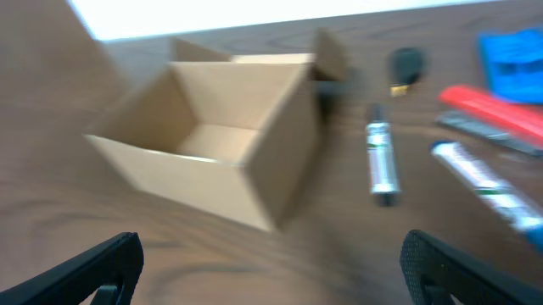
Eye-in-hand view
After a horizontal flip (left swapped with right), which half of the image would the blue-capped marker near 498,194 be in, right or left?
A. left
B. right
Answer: A
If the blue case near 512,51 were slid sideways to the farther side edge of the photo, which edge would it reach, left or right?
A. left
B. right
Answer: A
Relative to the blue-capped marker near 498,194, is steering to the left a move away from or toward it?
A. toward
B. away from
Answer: B
